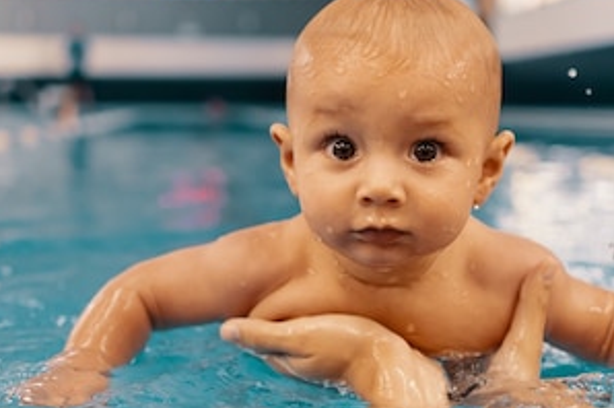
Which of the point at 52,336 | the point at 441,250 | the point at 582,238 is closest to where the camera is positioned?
the point at 441,250

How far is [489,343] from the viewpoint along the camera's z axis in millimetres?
1916

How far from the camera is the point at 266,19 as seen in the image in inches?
910

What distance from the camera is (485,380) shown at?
175 centimetres

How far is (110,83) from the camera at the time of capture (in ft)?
76.7

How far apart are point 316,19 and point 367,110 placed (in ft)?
0.73

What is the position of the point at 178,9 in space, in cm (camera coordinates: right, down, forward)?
(-265, -401, 2294)

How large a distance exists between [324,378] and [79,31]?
2164 cm

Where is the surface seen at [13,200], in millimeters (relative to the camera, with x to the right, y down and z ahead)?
(-1452, -15, 5463)

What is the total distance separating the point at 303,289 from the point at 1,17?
21.8 metres

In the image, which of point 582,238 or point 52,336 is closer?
point 52,336

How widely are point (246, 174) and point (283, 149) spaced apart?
541 centimetres

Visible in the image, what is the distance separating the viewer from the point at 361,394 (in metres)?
1.67

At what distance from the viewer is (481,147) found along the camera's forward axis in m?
1.63

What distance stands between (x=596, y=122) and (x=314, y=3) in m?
11.1

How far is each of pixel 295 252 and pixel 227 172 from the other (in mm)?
5461

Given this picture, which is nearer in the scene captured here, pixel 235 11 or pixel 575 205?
pixel 575 205

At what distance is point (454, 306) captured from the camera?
1871 mm

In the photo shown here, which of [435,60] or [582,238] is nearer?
[435,60]

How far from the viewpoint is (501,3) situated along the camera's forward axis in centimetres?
1858

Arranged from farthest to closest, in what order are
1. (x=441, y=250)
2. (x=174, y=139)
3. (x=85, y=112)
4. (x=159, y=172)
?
(x=85, y=112) > (x=174, y=139) > (x=159, y=172) > (x=441, y=250)

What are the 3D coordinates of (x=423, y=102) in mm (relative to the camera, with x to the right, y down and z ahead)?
(157, -138, 1508)

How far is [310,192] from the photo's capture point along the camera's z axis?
1.58m
